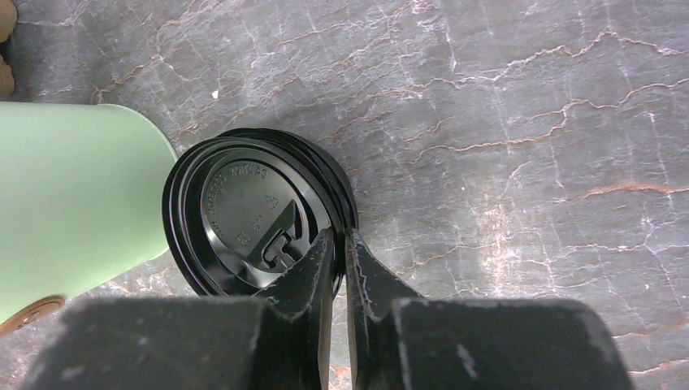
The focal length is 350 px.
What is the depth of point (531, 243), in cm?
17.3
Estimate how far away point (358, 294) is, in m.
0.080
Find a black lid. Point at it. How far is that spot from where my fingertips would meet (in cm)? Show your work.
Where the fingertips would meet: pixel (338, 235), depth ≈ 15.0 cm
Black lid: pixel (259, 188), depth ≈ 16.5 cm
Ahead = object depth − fingertip depth = 16.5 − 15.0 = 1.5 cm
Right of the fingertips ≈ -3.7 cm
Down from the fingertips ≈ -2.0 cm
Straight-line distance = √(ahead² + right² + down²) = √(1.5² + (-3.7)² + (-2.0)²) = 4.5 cm
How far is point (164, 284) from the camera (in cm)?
24.1
